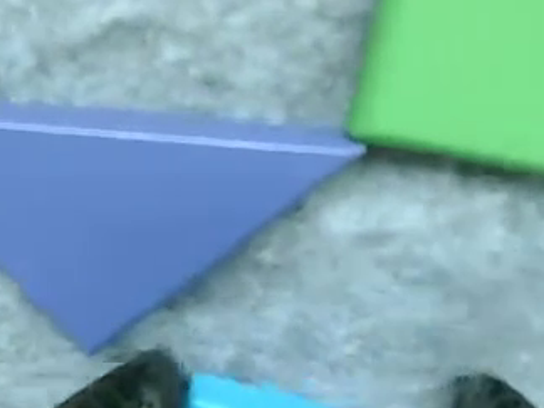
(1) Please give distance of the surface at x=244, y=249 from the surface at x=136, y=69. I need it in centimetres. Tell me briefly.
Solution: Best guess: 3.4 cm.
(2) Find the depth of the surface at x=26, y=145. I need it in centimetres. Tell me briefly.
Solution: Approximately 11.1 cm.
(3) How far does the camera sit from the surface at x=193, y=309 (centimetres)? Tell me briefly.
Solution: It's about 12.9 cm away.
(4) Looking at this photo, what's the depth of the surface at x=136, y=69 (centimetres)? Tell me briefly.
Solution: I'd estimate 11.7 cm.
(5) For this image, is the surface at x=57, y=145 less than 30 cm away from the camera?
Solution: yes
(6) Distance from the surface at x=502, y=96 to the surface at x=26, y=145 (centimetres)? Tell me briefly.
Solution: ~6.9 cm
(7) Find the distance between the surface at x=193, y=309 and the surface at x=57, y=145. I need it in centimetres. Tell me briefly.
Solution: Roughly 3.7 cm in a straight line.
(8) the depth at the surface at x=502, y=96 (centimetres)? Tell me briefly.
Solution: Its depth is about 10.9 cm.
